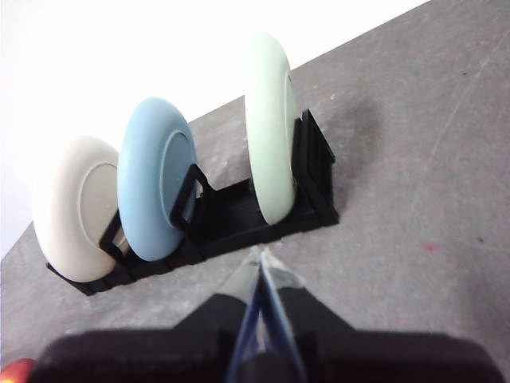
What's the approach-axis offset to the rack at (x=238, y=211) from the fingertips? 0.323 meters
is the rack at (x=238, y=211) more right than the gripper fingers No
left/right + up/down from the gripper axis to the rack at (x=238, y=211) 0.030 meters to the left, 0.128 meters down
